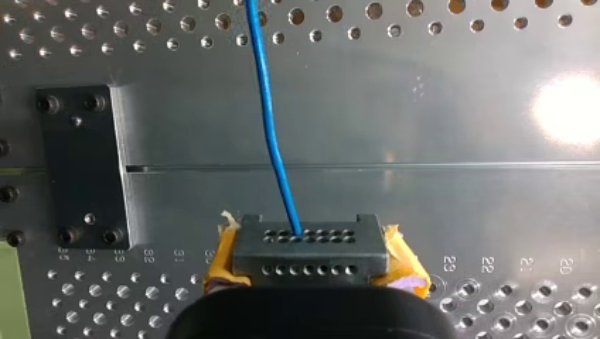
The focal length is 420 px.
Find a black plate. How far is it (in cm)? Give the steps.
Position in the image: (84, 165)
Opposite edges: (71, 86), (92, 247)
Span in the image = √((92 − 71)² + (247 − 86)²) = 162 px
Actual span ≈ 9.8 cm
Distance = focal length × actual span ÷ span in the image = 420 × 9.8 ÷ 162 = 25.4 cm
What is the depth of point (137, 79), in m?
0.245
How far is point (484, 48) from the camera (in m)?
0.213
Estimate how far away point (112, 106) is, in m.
0.246
